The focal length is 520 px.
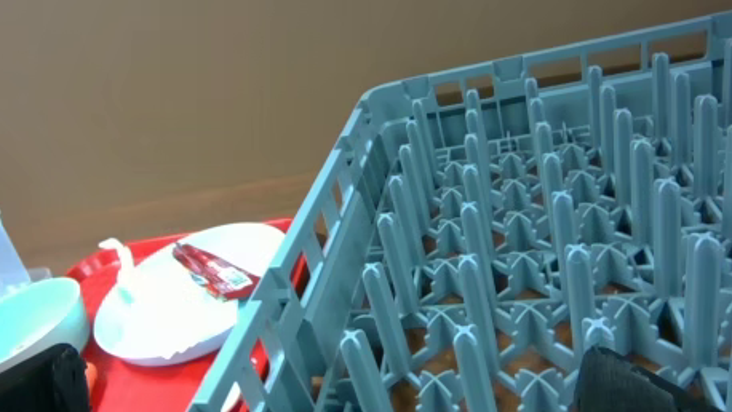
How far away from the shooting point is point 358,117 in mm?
500

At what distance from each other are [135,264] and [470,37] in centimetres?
43.3

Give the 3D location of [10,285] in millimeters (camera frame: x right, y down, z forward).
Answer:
(-395, 88, 551)

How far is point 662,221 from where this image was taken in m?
0.300

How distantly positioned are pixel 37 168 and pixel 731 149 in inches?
32.41

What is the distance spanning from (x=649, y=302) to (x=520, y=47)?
319 mm

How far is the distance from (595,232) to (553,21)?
0.826 feet

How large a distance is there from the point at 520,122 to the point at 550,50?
7.7 cm

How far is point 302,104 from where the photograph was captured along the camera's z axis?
0.624m

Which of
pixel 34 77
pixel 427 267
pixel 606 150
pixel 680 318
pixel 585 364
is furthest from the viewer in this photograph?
pixel 34 77

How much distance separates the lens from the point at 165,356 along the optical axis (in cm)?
39.2

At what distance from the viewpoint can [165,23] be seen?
595 mm

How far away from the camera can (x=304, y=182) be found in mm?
643

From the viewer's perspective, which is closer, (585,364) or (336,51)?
(585,364)

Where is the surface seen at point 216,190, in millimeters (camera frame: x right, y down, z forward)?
(-206, -21, 701)

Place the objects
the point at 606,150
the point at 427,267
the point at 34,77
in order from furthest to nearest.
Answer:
the point at 34,77
the point at 606,150
the point at 427,267

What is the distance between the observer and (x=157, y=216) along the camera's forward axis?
67.8cm

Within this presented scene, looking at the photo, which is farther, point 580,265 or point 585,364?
point 580,265

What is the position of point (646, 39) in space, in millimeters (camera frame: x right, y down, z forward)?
(260, -156, 491)

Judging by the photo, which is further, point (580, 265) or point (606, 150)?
point (606, 150)

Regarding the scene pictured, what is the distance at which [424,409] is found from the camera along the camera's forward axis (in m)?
0.290

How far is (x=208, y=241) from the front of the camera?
1.704 ft

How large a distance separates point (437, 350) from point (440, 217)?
0.504ft
